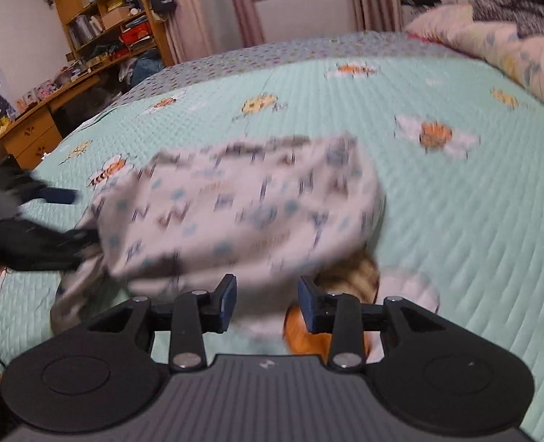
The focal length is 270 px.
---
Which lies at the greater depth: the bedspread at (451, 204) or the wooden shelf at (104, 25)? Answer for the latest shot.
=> wooden shelf
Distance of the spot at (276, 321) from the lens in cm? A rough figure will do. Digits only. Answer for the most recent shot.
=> 18
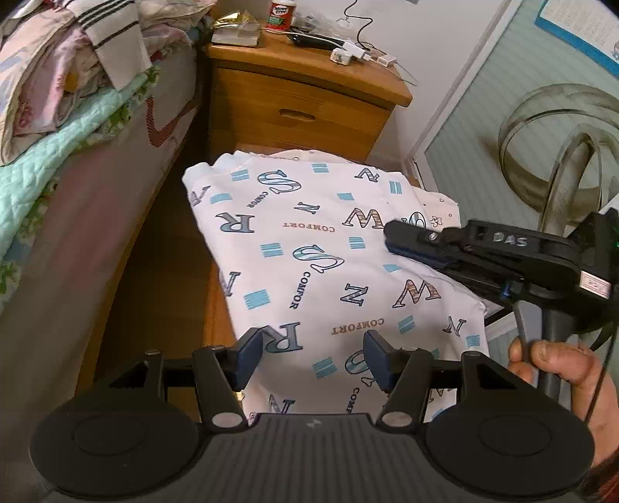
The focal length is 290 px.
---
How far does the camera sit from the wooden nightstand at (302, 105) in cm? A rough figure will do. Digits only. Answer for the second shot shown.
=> 55
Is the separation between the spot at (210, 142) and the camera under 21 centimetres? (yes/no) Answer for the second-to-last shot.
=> no
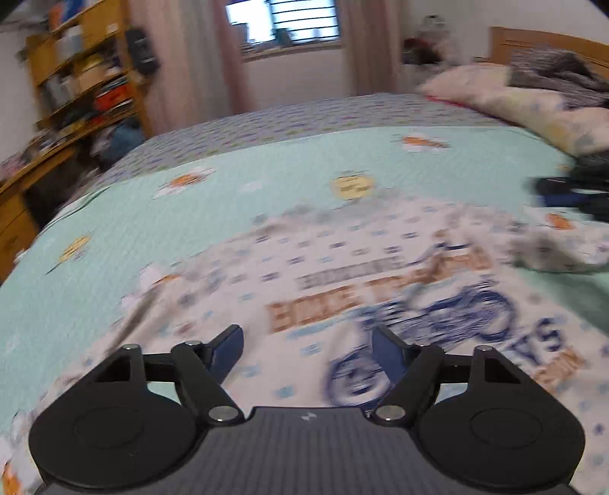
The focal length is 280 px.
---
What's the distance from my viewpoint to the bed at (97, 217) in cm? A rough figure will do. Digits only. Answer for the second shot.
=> 29
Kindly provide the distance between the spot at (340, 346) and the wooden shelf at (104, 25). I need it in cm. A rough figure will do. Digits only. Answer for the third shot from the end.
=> 273
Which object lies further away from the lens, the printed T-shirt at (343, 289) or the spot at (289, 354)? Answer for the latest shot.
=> printed T-shirt at (343, 289)
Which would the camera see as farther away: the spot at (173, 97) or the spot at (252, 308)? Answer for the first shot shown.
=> spot at (173, 97)
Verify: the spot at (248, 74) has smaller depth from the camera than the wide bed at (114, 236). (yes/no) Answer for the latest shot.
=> no
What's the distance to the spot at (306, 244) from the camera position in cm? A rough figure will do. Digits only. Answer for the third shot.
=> 34
